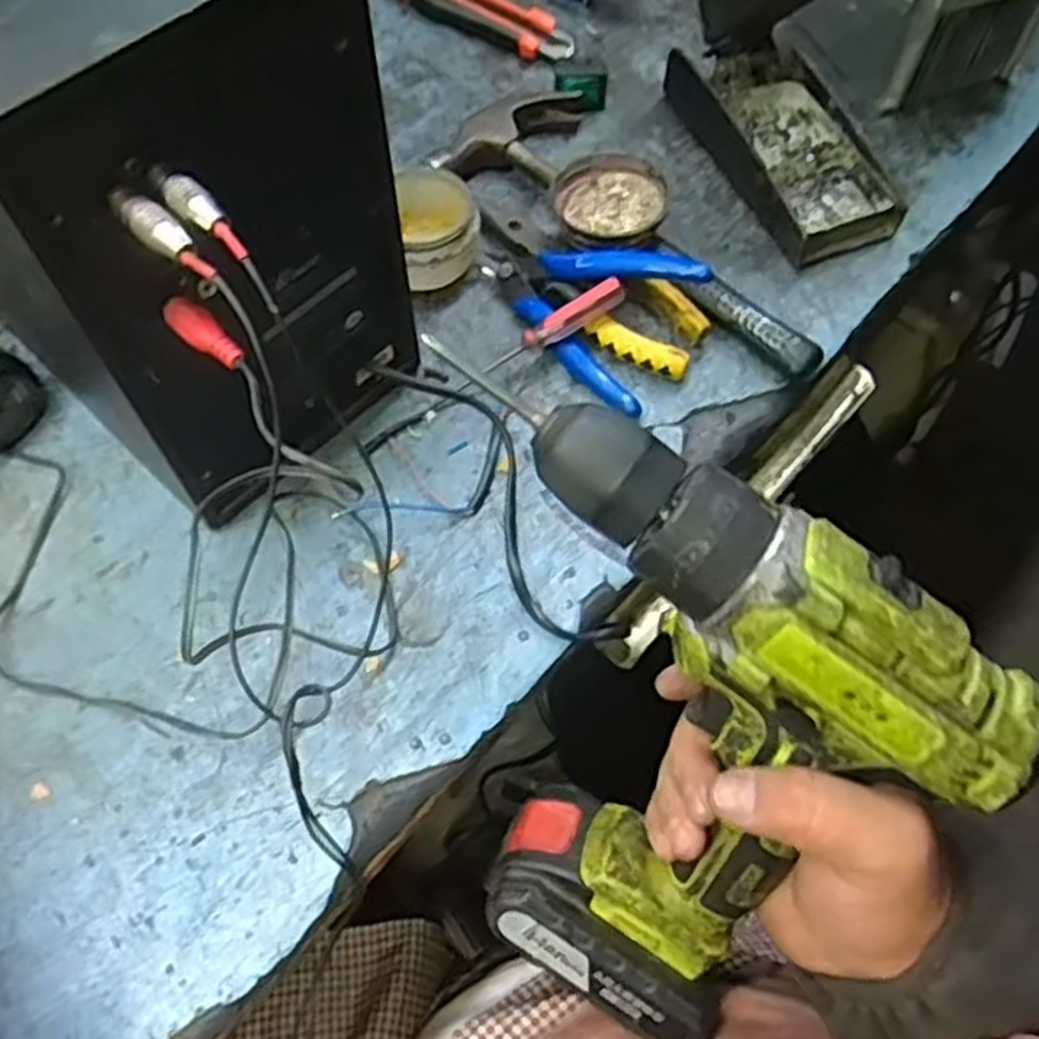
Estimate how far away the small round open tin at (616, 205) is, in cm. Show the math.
Opposite edges: (551, 199), (668, 199)
Physical size ≈ 6.3 cm
Size in pixels = 668 − 551 = 117 px
Focal length ≈ 910 px
Distance from the camera = focal length × physical size / size in pixels = 910 × 6.3 / 117 = 49.0 cm
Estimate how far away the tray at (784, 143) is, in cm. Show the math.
Opposite edges: (676, 49), (839, 255)
Physical size ≈ 15.3 cm
Size in pixels = √((839 − 676)² + (255 − 49)²) = 263 px
Distance from the camera = focal length × physical size / size in pixels = 910 × 15.3 / 263 = 52.9 cm
